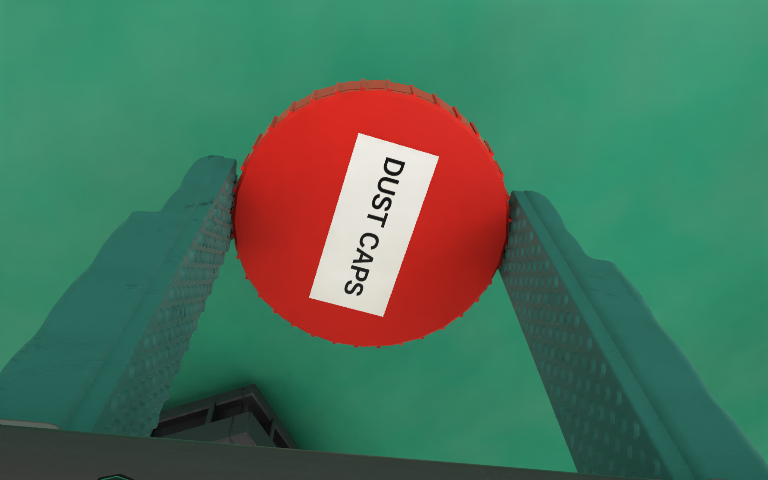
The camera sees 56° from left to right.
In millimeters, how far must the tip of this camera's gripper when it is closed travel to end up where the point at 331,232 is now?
16

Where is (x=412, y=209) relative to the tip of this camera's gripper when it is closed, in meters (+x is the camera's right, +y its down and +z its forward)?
(0.011, 0.000, -0.013)

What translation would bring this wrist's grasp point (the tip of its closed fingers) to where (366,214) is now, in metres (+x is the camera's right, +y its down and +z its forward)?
(-0.001, 0.001, -0.013)

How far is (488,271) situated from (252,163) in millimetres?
72

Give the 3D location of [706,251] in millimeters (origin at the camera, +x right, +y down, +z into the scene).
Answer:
(144, 5, 321)

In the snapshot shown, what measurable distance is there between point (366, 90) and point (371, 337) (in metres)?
0.072

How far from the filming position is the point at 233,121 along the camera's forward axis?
0.936 feet

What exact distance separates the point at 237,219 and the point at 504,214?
0.072m

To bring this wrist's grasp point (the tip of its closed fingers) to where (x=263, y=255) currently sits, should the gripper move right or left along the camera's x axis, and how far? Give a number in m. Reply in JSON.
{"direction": "left", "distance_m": 0.030}

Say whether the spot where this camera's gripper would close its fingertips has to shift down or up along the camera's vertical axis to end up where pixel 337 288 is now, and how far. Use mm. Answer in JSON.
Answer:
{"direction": "down", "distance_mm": 21}

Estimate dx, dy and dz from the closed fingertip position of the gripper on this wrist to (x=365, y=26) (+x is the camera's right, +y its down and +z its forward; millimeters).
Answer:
(-3, -70, 56)

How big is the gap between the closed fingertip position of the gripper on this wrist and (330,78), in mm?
88

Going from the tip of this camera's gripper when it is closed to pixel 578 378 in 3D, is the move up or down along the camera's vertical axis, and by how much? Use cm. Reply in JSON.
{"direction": "down", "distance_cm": 3.4}

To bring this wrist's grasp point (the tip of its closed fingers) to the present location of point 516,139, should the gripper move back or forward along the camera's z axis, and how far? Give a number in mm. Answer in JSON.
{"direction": "forward", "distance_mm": 82}

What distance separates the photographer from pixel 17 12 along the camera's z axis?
261mm

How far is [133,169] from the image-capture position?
0.297 metres

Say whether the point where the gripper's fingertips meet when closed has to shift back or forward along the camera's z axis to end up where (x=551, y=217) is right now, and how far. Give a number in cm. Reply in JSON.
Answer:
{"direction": "back", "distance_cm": 2.0}

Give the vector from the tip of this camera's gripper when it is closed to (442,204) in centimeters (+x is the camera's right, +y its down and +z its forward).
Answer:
(2.0, -0.2, -1.3)

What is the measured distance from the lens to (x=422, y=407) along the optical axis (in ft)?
1.236

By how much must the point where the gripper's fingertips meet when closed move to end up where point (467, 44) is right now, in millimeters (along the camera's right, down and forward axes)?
(35, -65, 60)
